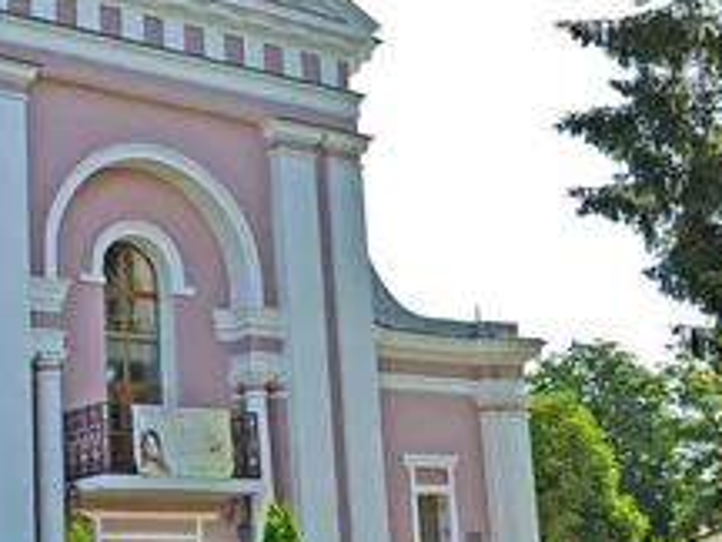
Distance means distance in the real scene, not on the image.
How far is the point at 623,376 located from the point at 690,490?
482 centimetres

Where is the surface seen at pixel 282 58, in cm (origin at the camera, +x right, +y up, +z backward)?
(-110, 296, -2321)

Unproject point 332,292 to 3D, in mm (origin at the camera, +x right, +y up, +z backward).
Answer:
(-397, -299, -22793)

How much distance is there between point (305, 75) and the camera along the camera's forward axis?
2349 centimetres

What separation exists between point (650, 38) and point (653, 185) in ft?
6.59

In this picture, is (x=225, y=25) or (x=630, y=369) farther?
(x=630, y=369)

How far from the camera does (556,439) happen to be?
47.2 metres

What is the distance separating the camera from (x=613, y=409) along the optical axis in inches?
2328

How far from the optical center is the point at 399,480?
2326 centimetres

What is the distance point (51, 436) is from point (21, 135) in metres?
3.68

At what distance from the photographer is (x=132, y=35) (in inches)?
844

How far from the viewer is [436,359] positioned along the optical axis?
24220 mm

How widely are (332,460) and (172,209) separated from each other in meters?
3.95

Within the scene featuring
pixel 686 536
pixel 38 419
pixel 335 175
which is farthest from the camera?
pixel 686 536

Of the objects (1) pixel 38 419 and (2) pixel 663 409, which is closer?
(1) pixel 38 419

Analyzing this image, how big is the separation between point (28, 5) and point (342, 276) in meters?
5.72

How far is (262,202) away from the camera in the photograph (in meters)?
22.6

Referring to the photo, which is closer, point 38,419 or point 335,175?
point 38,419

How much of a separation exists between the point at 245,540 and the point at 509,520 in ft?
15.2

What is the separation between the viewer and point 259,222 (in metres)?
22.5

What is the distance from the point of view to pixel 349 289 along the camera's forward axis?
23.0 meters

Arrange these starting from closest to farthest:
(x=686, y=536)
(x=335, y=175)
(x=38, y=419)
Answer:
1. (x=38, y=419)
2. (x=335, y=175)
3. (x=686, y=536)

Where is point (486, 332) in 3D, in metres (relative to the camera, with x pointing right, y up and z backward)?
(1.82, -0.91, -24.58)
